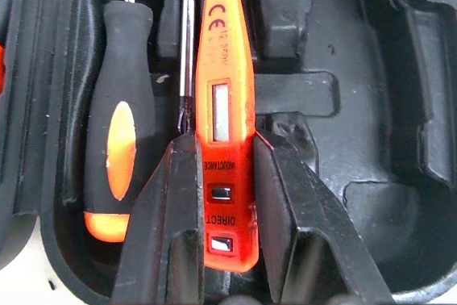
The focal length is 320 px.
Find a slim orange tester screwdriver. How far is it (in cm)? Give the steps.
Pixel: (223, 92)
Edges: (196, 101), (254, 100)
Size in the image = √((254 - 196)² + (101 - 100)²) = 58 px
Physical size ≈ 1.8 cm
Distance = focal length · physical size / size in the image = 320 · 1.8 / 58 = 9.9 cm
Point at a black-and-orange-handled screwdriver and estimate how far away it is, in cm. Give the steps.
Pixel: (119, 148)
Edges: (96, 83), (150, 88)
Size in the image = √((150 - 96)² + (88 - 83)²) = 54 px
Physical size ≈ 1.9 cm
Distance = focal length · physical size / size in the image = 320 · 1.9 / 54 = 11.3 cm
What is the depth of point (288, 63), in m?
0.125
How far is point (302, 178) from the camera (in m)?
0.070
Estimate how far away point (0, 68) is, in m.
0.110
